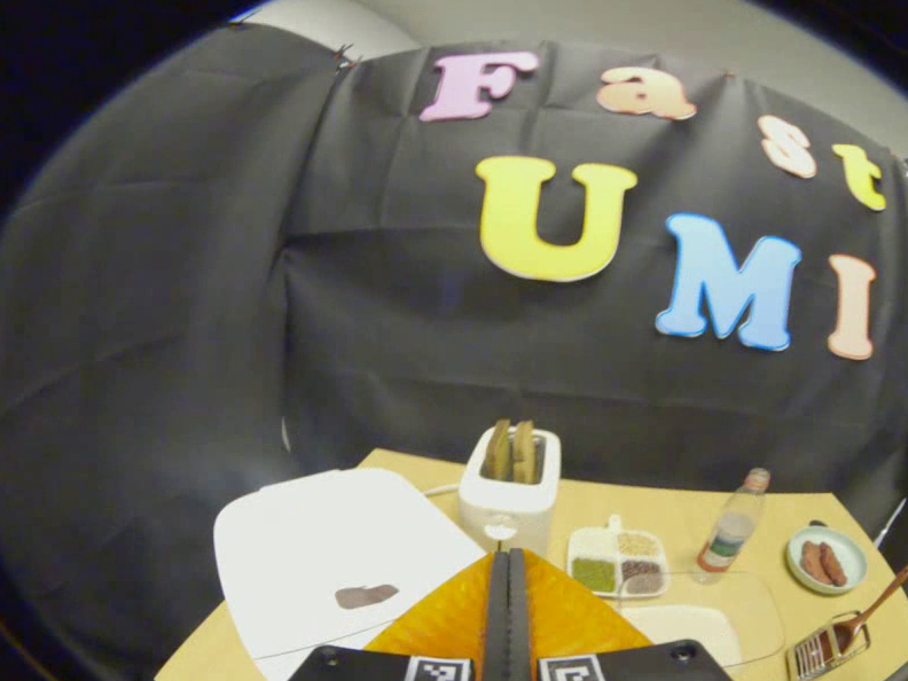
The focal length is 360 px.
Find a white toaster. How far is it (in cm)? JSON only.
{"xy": [503, 507], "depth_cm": 46.9}
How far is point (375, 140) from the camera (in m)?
0.671
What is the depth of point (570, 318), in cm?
78.9
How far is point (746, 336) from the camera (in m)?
0.717
